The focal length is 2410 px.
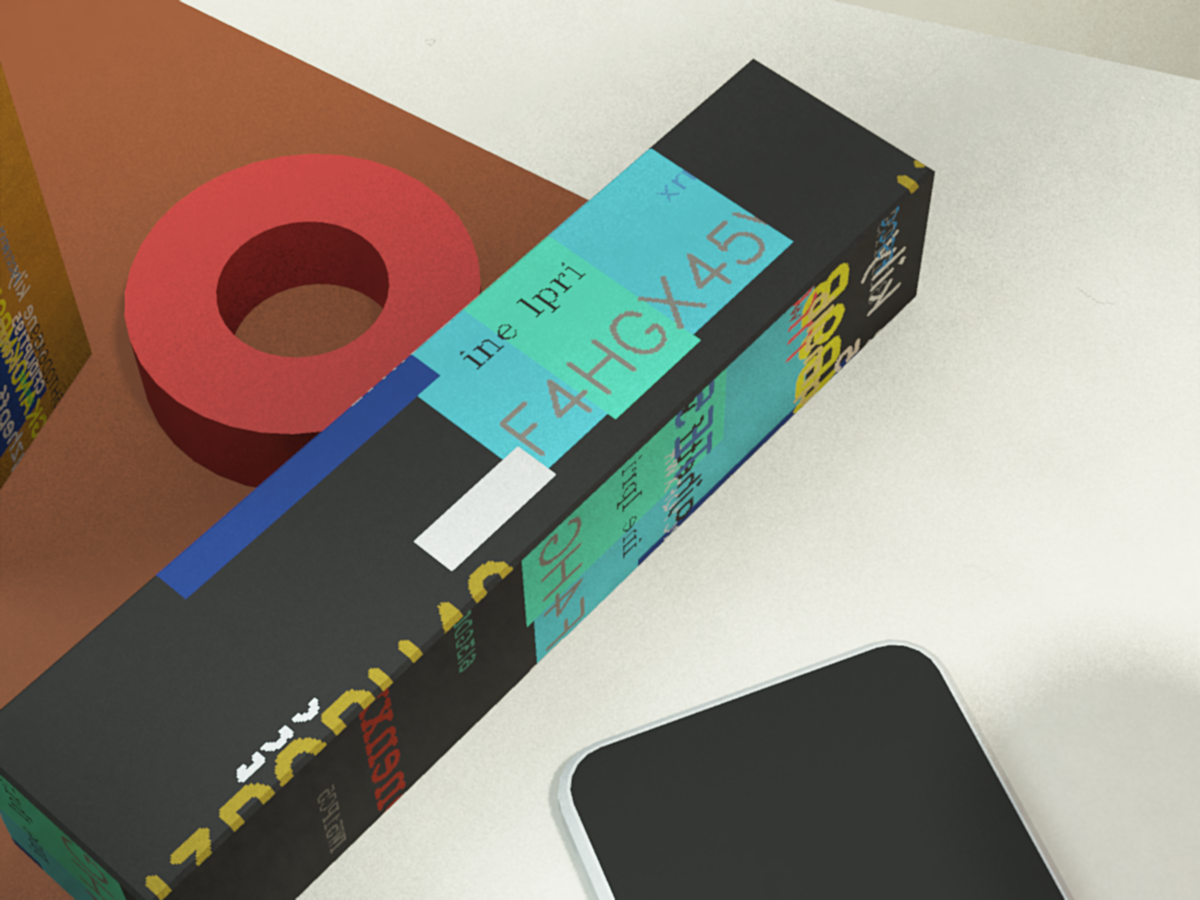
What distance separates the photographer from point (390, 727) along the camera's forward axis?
1.266ft

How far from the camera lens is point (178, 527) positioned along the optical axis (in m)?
0.44

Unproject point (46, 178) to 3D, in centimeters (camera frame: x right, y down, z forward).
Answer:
(-11.2, -5.5, 48.6)

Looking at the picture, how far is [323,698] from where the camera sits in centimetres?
37.4

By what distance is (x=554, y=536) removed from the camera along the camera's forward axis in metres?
0.39

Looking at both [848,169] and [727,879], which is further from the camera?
[848,169]

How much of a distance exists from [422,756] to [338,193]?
116 millimetres

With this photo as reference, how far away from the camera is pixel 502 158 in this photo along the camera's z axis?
487 mm

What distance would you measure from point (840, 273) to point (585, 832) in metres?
0.11

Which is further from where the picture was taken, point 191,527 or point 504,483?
point 191,527

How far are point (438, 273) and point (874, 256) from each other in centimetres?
8.0

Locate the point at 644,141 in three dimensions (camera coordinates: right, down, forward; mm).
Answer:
(9, -63, 490)

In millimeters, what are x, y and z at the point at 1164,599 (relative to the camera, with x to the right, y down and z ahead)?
(100, 26, 427)

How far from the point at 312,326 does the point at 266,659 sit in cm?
10.2

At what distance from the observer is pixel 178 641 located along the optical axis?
381 millimetres

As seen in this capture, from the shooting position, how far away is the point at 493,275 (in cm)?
47.0

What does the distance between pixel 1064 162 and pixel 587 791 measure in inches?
6.79

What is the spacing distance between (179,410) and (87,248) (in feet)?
0.20

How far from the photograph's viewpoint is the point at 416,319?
17.33 inches

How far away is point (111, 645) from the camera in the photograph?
0.38 metres
